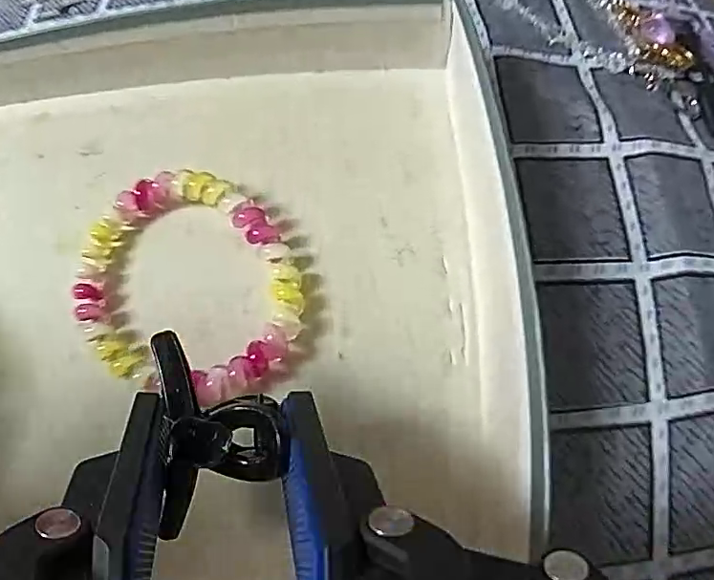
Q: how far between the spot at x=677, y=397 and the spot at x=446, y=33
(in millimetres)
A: 131 millimeters
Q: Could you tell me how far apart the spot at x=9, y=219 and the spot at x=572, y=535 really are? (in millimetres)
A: 201 millimeters
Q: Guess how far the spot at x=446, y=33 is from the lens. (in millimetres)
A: 178 millimeters
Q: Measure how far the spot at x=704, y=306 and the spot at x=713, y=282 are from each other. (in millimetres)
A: 10 millimeters
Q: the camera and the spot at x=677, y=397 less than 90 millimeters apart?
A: no
